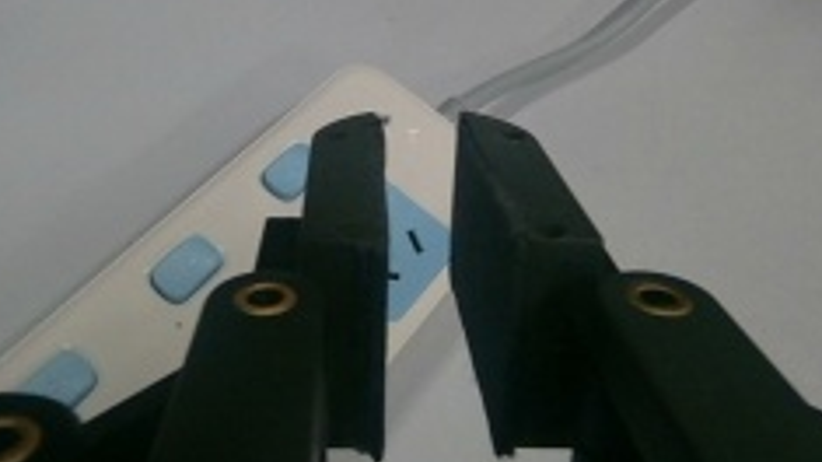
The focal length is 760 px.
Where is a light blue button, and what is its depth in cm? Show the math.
Position in the image: (194, 260)
Opposite edges: (160, 294), (212, 242)
Size in the image = sqrt((212 - 160)^2 + (294 - 242)^2) = 74 px
Real size ≈ 1.9 cm
Depth = focal length * real size / size in the image = 760 * 1.9 / 74 = 19.5 cm
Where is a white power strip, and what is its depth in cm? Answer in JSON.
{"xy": [110, 341], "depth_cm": 18.6}
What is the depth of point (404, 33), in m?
0.30
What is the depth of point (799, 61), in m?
0.33
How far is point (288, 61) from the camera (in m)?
0.28
